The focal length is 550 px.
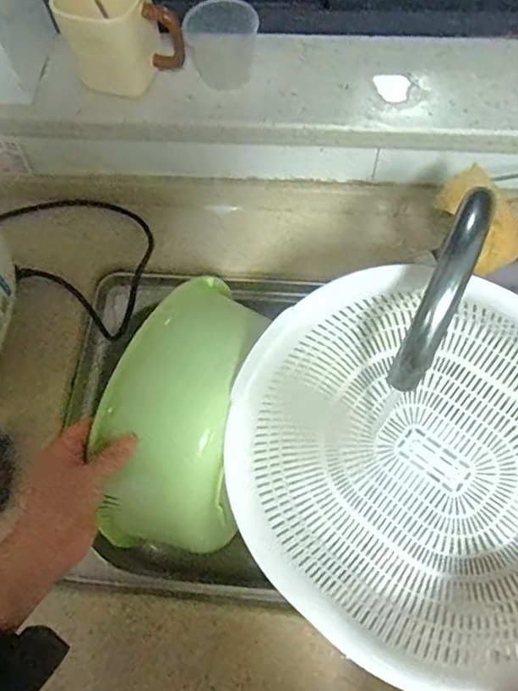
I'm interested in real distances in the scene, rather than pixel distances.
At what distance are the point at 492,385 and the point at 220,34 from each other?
0.456 m

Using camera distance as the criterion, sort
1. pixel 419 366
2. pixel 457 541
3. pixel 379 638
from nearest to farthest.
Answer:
pixel 419 366 < pixel 379 638 < pixel 457 541

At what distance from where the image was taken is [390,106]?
584mm

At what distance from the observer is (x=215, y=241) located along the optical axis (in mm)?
704

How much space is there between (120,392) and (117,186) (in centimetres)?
33.6

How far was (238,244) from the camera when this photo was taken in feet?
2.281

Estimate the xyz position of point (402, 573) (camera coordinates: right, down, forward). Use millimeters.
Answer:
(126, 199, 485)

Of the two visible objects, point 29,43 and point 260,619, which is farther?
point 29,43

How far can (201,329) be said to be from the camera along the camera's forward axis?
515 mm

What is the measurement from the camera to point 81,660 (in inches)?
20.69

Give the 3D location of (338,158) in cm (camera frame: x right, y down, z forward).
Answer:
(10.0, -23.7, 70.0)

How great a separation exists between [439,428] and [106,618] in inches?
14.44

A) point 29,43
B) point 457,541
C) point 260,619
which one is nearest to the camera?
point 457,541

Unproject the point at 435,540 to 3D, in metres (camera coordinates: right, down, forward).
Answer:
(0.155, 0.171, 0.487)

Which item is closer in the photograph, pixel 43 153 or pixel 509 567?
pixel 509 567

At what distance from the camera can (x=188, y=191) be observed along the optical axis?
708 millimetres

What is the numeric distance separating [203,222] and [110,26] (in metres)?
0.238

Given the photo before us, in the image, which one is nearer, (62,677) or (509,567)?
(509,567)

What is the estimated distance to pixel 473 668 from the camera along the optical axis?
0.400 meters

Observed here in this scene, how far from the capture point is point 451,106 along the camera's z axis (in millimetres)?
578

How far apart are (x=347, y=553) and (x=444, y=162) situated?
1.433 ft

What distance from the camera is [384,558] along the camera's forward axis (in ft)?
1.618

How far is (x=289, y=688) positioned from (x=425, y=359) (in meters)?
0.341
